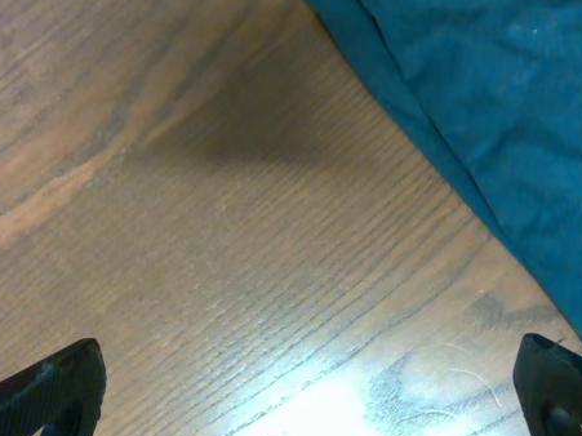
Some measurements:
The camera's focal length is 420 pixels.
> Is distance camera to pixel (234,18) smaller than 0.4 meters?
yes
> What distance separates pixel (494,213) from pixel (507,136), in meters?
0.043 meters
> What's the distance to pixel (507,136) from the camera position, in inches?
8.8 inches
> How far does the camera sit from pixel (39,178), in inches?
9.5 inches
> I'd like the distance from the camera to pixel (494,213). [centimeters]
22.4 centimeters
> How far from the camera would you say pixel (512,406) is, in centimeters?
22.1 centimeters
